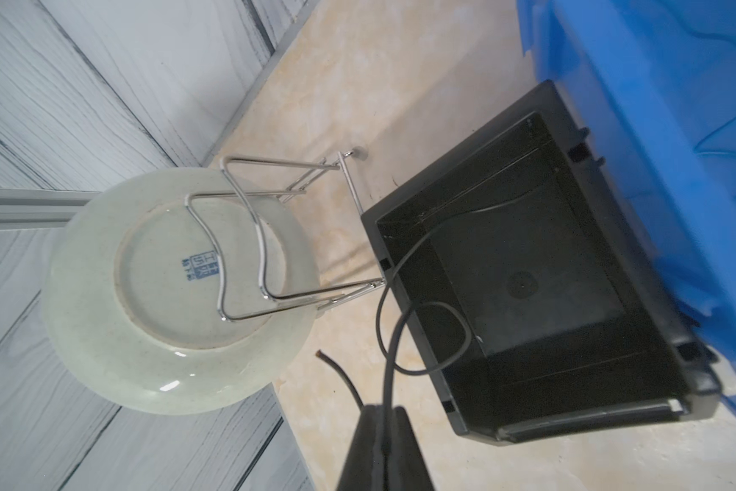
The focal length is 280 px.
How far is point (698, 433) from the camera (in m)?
0.174
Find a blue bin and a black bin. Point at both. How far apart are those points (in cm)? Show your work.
Blue bin: at (674, 69), depth ≈ 15.7 cm
Black bin: at (587, 355), depth ≈ 19.4 cm
Offset in the image plane ≈ 16.2 cm
Depth offset = 19.4 - 15.7 = 3.7 cm
Total distance = sqrt(offset in the image plane^2 + depth offset^2) = sqrt(16.2^2 + 3.7^2) = 16.6 cm
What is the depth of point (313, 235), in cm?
30.0
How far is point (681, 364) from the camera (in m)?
0.113
